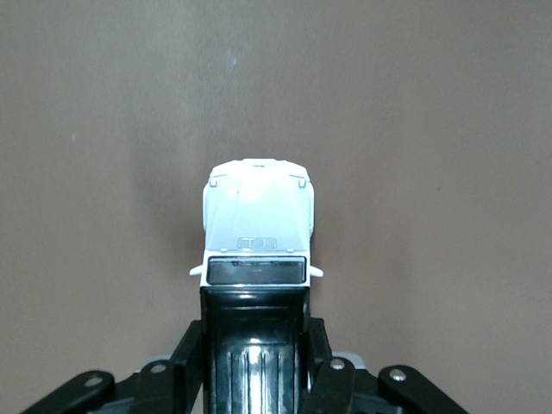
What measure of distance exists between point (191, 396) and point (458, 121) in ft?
0.630

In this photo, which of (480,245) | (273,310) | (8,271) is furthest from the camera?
(480,245)

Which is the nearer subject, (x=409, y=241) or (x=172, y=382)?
(x=172, y=382)

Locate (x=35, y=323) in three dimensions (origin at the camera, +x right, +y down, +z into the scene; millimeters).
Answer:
(-126, 59, 171)

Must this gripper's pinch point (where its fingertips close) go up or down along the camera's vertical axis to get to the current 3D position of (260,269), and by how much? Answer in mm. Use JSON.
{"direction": "up", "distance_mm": 39}

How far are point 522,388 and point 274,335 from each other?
0.176 metres

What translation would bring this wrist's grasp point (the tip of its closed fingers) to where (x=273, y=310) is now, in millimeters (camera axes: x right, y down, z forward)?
(8, -23, -35)

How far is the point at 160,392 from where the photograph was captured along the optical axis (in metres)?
0.097

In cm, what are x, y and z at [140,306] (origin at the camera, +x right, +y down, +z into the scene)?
(-7.3, 5.1, 17.6)

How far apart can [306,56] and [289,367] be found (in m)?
0.150

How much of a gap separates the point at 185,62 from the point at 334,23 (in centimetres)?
8.1

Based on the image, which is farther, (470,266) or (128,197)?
(470,266)

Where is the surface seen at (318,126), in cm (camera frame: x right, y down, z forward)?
(2.1, -4.5, 17.9)

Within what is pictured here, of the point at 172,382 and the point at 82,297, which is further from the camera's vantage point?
the point at 82,297

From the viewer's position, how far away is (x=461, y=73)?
18.5 centimetres

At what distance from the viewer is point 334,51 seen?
177 mm

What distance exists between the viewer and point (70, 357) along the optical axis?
0.571 feet

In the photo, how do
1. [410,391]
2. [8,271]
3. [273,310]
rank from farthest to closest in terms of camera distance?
[8,271], [273,310], [410,391]

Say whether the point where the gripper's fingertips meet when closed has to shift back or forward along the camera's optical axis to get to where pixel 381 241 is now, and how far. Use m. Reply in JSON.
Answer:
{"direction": "forward", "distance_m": 0.022}

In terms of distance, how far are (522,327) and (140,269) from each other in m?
0.224

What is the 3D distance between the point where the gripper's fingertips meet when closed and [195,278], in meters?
0.045

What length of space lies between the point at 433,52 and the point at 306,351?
169 mm

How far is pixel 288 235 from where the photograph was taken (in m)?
0.139

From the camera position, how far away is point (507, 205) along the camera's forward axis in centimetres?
19.3

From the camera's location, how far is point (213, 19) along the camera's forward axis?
17.0 cm

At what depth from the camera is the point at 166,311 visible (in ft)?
0.583

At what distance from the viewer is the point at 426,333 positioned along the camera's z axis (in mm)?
193
